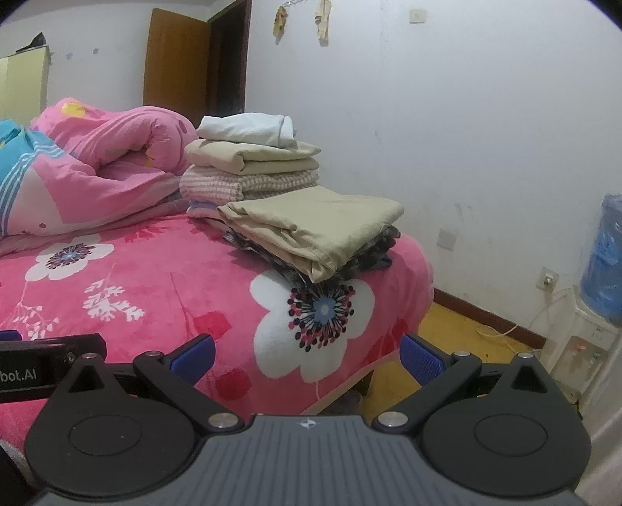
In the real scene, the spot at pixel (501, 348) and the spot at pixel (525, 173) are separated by 730 millimeters, point to point.
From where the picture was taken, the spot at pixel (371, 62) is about 1180 millimeters away.
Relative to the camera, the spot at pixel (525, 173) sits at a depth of 873 millimeters.
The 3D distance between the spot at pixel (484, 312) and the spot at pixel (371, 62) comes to 1330 millimeters.
